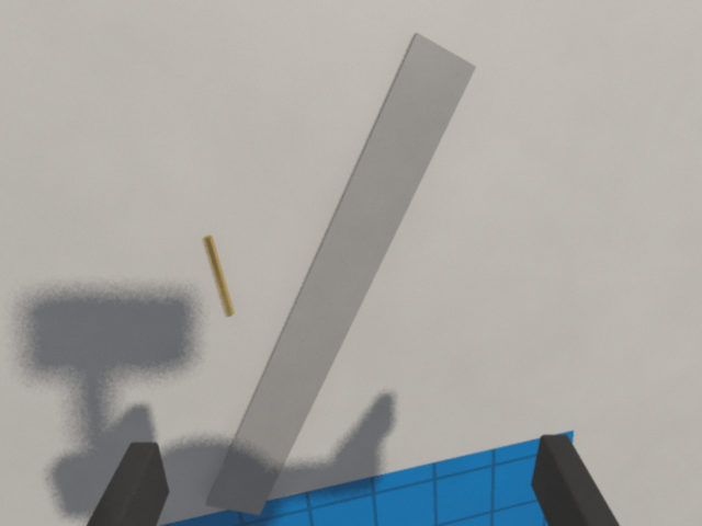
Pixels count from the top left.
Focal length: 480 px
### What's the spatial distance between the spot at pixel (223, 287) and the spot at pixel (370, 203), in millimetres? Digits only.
70

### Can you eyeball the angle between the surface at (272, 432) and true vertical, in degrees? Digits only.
90

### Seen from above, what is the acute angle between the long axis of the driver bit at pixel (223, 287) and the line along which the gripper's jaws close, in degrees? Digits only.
81

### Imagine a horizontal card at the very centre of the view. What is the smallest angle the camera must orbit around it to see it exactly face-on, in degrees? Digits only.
23

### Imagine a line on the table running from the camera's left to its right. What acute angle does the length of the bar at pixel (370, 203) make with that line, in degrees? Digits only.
65

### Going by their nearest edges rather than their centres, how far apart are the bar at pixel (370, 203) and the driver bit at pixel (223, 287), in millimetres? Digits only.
22

